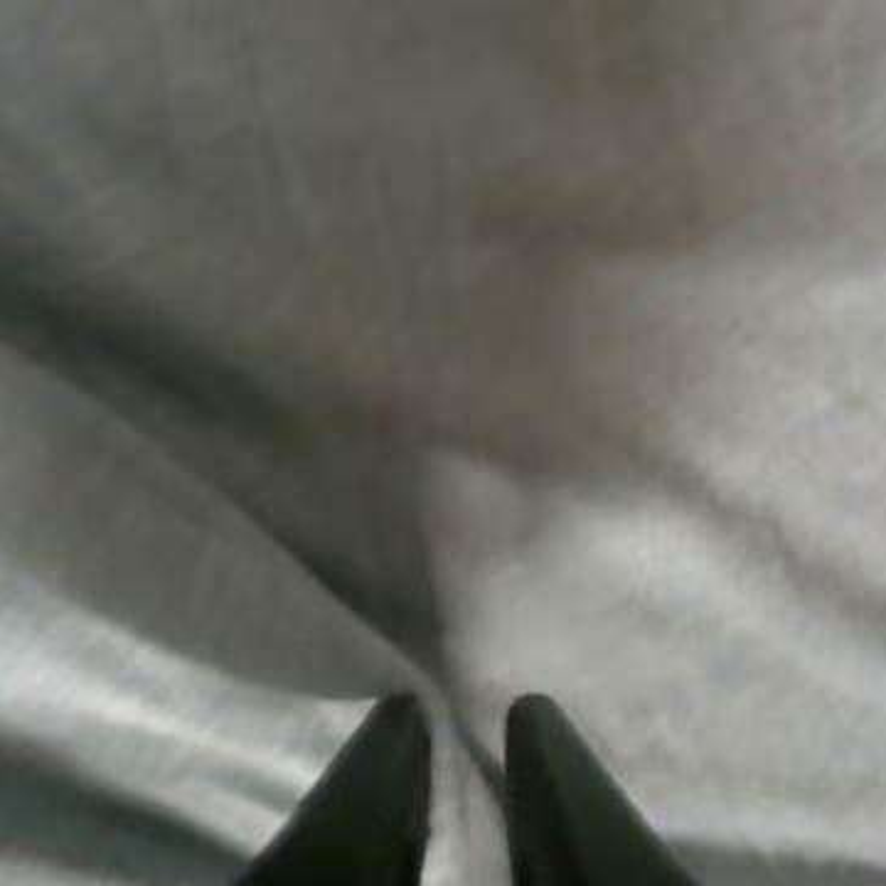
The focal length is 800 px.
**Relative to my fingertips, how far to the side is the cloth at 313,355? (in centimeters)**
It comes to 1.9 centimeters to the left.

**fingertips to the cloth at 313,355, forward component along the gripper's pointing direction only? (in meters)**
Close to 0.027 meters.

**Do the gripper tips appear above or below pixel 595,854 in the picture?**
In the picture, the gripper tips are above pixel 595,854.

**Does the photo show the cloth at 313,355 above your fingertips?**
Yes.

